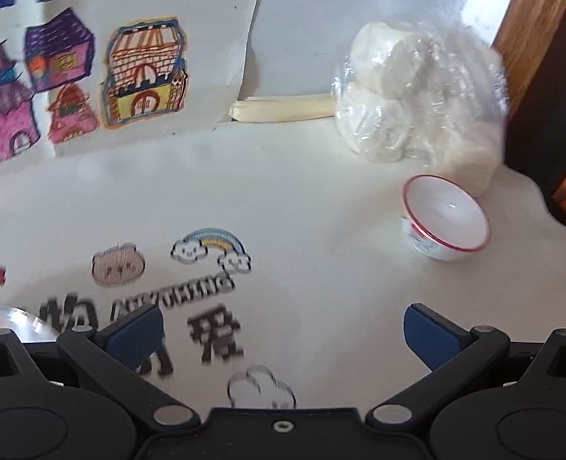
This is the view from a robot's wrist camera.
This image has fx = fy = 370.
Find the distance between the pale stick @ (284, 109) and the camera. 38.7 centimeters
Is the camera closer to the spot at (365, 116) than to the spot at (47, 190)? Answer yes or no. No
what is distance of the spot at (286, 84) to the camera 39.4 centimeters
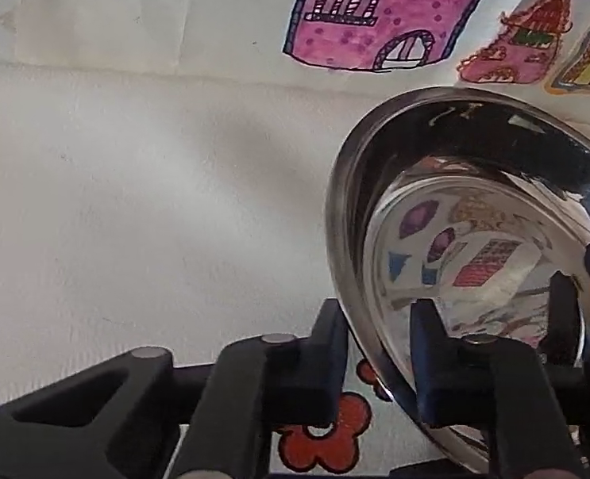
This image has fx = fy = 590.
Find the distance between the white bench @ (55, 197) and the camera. 17.7 centimeters
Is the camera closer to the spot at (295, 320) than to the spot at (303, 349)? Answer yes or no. No
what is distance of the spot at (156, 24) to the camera 20.0 centimeters
